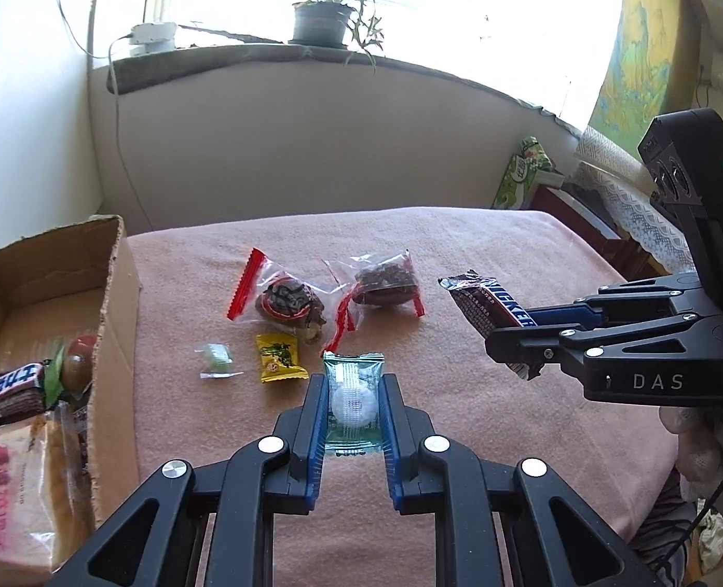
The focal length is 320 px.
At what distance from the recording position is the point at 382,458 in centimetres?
15.9

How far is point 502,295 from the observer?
167mm

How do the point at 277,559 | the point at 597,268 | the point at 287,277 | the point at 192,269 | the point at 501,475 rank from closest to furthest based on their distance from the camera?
the point at 501,475 → the point at 277,559 → the point at 287,277 → the point at 192,269 → the point at 597,268

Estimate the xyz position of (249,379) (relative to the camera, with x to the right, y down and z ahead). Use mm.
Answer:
(-69, 53, 184)

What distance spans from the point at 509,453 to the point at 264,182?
27.80 inches

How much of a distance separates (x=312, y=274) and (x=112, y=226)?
0.170 m

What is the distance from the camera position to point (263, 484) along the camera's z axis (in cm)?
6.2

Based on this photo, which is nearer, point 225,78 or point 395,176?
point 225,78

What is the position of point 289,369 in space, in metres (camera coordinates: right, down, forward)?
(-0.043, 0.045, 0.183)

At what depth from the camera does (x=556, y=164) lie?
39.50 inches

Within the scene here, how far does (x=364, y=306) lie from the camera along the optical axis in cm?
23.8

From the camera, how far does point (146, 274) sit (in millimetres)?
232

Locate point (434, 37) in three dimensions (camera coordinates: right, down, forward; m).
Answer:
(0.203, -0.697, 0.646)

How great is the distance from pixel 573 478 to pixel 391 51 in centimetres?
88.7

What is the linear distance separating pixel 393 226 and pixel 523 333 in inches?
9.14

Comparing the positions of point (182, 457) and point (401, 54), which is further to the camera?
point (401, 54)

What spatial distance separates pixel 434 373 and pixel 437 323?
5.0 cm

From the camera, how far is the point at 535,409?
0.198 m

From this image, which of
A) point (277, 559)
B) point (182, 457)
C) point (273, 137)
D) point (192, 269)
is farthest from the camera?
point (273, 137)

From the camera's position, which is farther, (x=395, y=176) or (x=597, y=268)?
(x=395, y=176)

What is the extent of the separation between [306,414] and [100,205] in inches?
30.35

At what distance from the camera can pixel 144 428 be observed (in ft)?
0.462

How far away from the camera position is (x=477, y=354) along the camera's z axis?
23.1 centimetres
